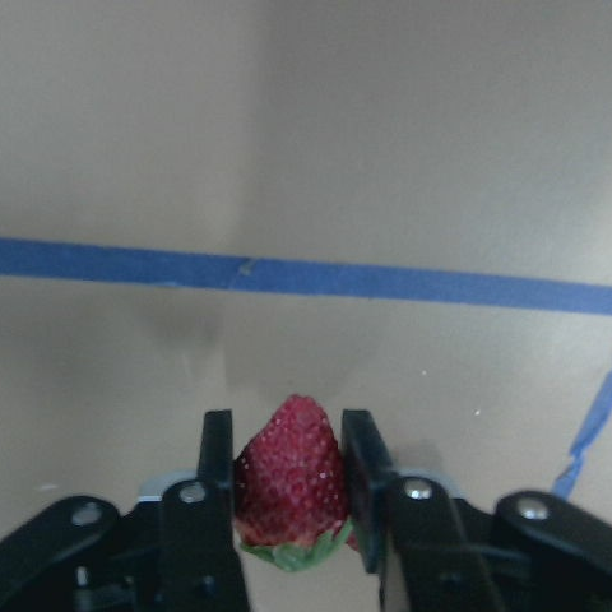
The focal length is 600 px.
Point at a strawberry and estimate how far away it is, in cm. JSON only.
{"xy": [291, 522], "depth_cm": 13.5}
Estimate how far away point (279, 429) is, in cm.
14.9
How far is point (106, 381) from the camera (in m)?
0.167
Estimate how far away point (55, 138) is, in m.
0.137
